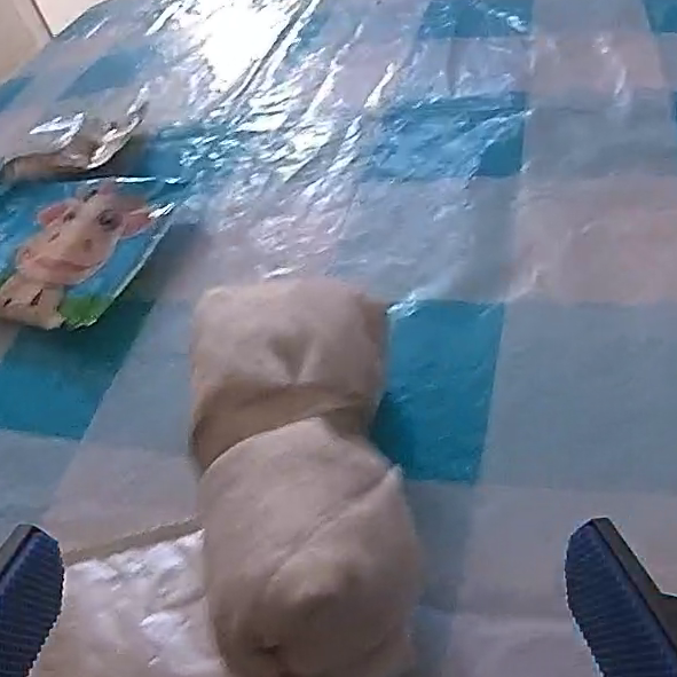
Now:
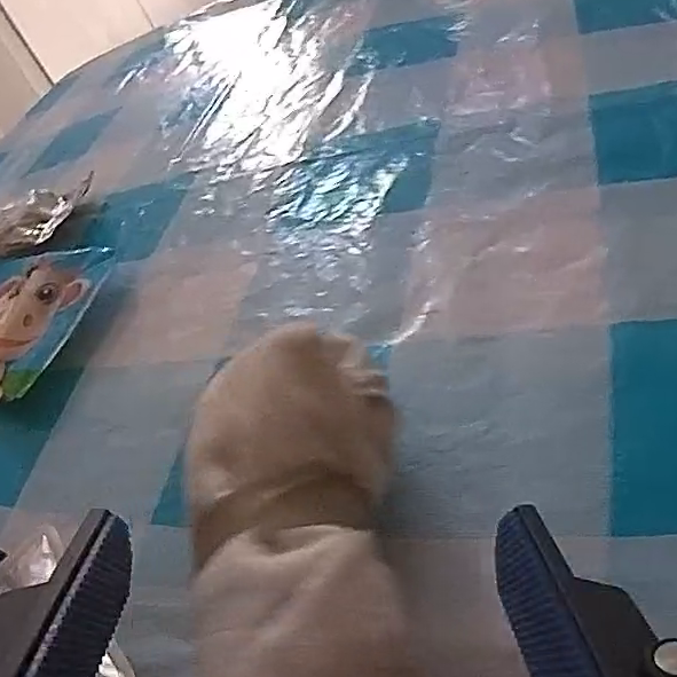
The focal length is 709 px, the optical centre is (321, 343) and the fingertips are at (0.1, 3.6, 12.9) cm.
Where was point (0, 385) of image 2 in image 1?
[58, 311]
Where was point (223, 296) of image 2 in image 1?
[312, 239]
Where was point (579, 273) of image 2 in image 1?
out of view
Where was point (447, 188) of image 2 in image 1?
[541, 160]
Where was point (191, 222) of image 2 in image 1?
[265, 163]
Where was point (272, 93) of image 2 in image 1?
[336, 47]
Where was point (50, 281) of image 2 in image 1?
[114, 206]
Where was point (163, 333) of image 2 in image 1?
[246, 272]
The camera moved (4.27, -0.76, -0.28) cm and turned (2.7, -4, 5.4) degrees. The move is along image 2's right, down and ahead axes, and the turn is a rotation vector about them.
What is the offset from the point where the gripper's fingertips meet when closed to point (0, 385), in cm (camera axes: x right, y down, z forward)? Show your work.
In image 1: (58, 311)
Lens distortion: too large to triangulate
Depth ≈ 23.9 cm
Right of the camera ≈ -11.7 cm
Down from the camera ≈ 1.5 cm
Offset = (right, down, depth) - fingertips = (-11.7, 1.5, 23.9) - (0.1, 3.6, 12.9) = (-11.8, -2.1, 11.0) cm
Between the fingers? no
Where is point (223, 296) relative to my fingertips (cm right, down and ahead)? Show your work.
In image 1: (312, 239)
Lens distortion: small
With the camera's turn undone = (312, 239) rotated by (-2.7, 4, -5.4) degrees = (353, 272)
Disparity in x = 353 - 223 = 130 px
Pixels from centre = 353 - 321 = 32 px
Depth = (focal length × move right - pixels from centre × move ahead) / disparity = (709 × 4.27 - 32 × (-0.28)) / 130 = (3027.43 - (-8.96)) / 130 = 3036.39 / 130 = 23.4 cm
Right of the camera = (x - centre x) × depth / focal length = (223 - 321) × 23.4 / 709 = -3.2 cm
Down from the camera = (y - centre y) × depth / focal length = (296 - 343) × 23.4 / 709 = -1.6 cm
Offset = (right, down, depth) - fingertips = (-3.2, -1.6, 23.4) - (0.1, 3.6, 12.9) = (-3.3, -5.2, 10.5) cm
Between the fingers? no
